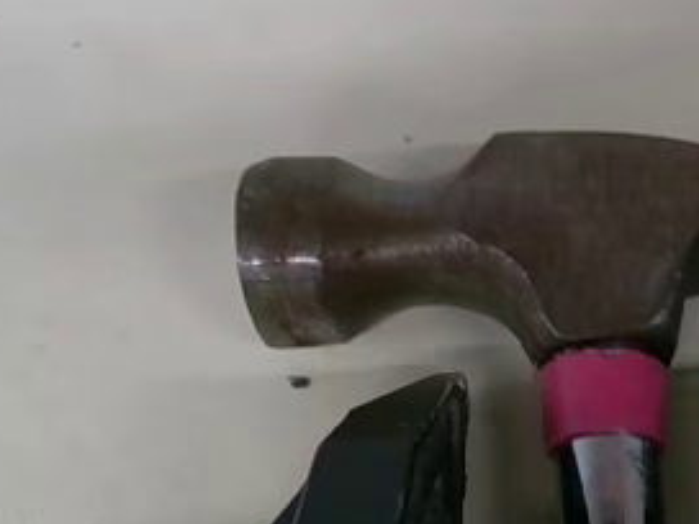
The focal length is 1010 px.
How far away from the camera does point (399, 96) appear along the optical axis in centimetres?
12.1

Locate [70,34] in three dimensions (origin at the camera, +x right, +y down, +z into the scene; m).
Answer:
(-0.034, -0.028, 0.134)

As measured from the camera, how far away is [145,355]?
115 millimetres

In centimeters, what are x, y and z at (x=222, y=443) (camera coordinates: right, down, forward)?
(-1.3, 1.9, 11.0)

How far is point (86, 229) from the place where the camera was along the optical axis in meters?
0.122

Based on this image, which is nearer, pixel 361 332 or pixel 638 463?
pixel 638 463

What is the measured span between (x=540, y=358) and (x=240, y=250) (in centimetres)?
3.1

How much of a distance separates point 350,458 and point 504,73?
0.058 meters

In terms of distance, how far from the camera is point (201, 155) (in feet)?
0.404

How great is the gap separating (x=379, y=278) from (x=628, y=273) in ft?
0.078

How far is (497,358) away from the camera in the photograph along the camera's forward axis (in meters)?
0.107

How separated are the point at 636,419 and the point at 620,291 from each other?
1.2 cm

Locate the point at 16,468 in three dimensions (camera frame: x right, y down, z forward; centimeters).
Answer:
(-3.4, 2.2, 11.2)

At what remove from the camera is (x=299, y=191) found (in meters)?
0.100

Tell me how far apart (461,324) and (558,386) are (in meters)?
0.021

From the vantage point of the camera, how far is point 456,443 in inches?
3.69

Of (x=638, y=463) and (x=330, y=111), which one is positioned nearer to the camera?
(x=638, y=463)

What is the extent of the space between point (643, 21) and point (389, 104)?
0.032m

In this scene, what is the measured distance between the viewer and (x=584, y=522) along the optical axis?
84mm

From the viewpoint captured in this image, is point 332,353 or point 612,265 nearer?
point 612,265

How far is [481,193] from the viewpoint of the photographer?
0.313 ft
